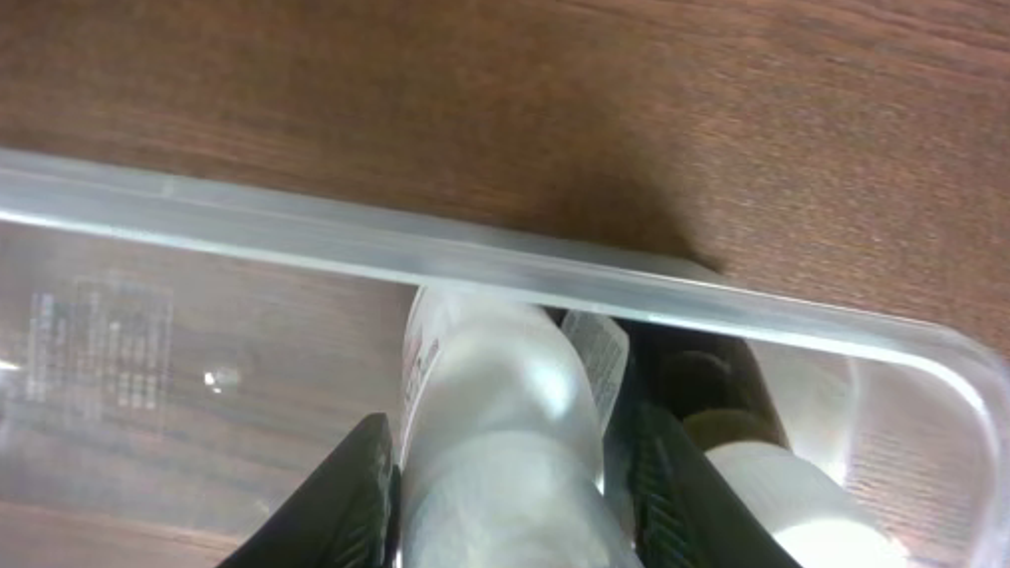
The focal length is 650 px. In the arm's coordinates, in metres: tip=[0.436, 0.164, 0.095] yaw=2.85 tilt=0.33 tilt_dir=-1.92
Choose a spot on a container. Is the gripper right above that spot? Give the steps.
Container: pixel (130, 323)
Spot straight below the gripper: (485, 450)
Offset right in the image ≈ -0.107 m
Offset up in the image ≈ -0.009 m (measured in the arm's xy plane; from this camera angle, the point appears above the landing spot)
Image right, in the arm's axes = (cos(yaw), sin(yaw)) = (cos(2.85), sin(2.85)) = (-0.958, 0.287)
Image up, in the arm's axes = (-sin(yaw), cos(yaw)) = (-0.287, -0.958)
Move = offset right × image right + offset up × image up = -0.107 × (-0.958, 0.287) + (-0.009) × (-0.287, -0.958) = (0.105, -0.022) m
New position = tip + move = (0.436, 0.164) + (0.105, -0.022) = (0.541, 0.142) m
Length of the move = √(0.105² + (-0.022)²) = 0.107 m
Lined up (within 0.02 m)? 0.107 ≥ 0.02, so no
